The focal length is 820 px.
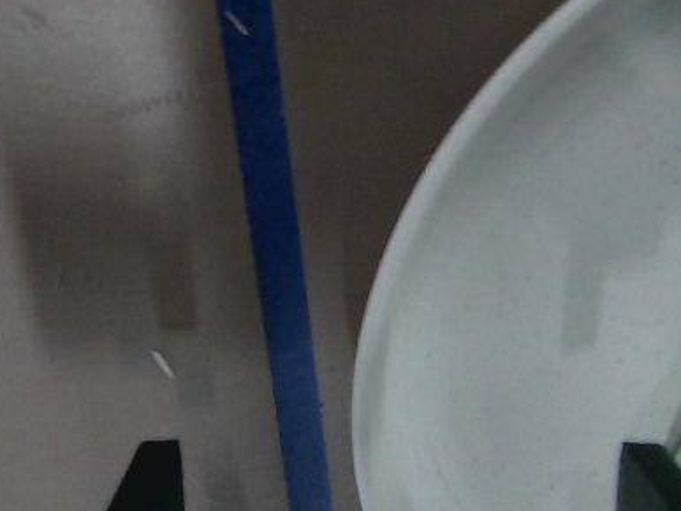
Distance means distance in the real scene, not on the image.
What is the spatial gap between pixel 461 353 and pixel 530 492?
4.8 centimetres

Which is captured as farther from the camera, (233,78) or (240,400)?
(240,400)

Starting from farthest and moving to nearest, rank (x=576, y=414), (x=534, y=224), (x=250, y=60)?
(x=576, y=414) > (x=534, y=224) > (x=250, y=60)

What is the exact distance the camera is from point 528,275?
184mm

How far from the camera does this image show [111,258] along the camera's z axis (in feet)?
0.55

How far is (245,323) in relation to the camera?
18.0 centimetres

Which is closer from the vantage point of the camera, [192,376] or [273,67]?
[273,67]

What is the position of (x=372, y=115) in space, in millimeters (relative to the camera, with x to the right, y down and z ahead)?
(6, -28, 164)

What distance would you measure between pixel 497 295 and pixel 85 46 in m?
0.10

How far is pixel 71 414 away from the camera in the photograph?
18.3cm

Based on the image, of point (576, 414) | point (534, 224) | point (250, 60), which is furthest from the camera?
point (576, 414)

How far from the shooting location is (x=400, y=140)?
0.550 ft

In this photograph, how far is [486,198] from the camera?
0.570 ft

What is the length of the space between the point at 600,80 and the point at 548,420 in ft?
0.27

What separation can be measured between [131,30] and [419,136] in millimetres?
61

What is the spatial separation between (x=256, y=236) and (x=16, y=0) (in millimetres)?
65

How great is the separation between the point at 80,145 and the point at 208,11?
36 millimetres

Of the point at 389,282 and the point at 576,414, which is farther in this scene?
the point at 576,414

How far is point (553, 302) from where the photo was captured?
18.8cm

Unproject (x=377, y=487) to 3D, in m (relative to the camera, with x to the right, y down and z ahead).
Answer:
(0.008, 0.052, 0.187)

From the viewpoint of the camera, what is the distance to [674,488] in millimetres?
134

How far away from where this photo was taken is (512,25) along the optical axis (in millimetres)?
161

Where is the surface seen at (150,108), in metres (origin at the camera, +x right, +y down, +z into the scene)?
(-0.037, -0.029, 0.157)
